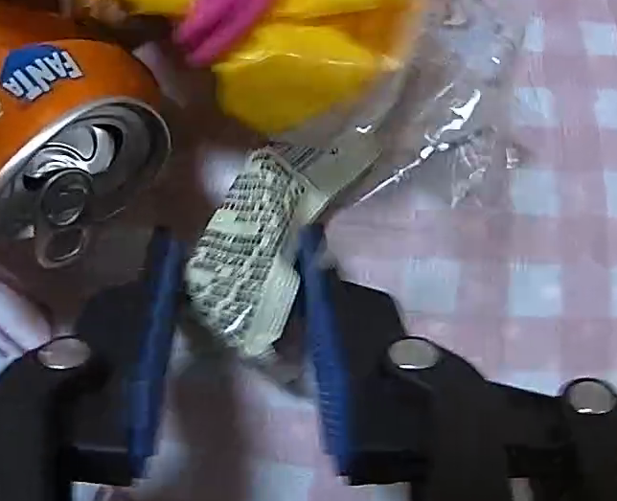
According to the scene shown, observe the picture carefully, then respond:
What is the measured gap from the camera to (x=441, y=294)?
0.419ft

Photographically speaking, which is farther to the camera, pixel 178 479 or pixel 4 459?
pixel 178 479

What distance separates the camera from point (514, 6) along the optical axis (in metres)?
0.15

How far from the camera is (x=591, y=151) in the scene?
13.5cm

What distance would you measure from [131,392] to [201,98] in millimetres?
96

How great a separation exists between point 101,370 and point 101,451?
0.047ft

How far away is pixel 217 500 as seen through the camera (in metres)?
0.12

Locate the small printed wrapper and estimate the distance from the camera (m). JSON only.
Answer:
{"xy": [252, 262], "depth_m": 0.116}

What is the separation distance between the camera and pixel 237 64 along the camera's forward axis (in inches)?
3.95

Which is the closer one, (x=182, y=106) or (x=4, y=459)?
(x=4, y=459)

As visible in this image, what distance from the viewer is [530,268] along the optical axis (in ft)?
0.42

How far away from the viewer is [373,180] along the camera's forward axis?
0.14 meters

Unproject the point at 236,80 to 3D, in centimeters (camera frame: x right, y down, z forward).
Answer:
(-1.3, -3.0, 10.3)

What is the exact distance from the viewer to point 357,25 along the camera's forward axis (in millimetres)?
102

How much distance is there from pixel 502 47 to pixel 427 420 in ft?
0.37

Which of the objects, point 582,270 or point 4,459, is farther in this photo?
point 582,270

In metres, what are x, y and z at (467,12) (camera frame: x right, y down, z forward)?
(0.047, -0.065, 0.155)

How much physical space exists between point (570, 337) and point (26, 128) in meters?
0.12
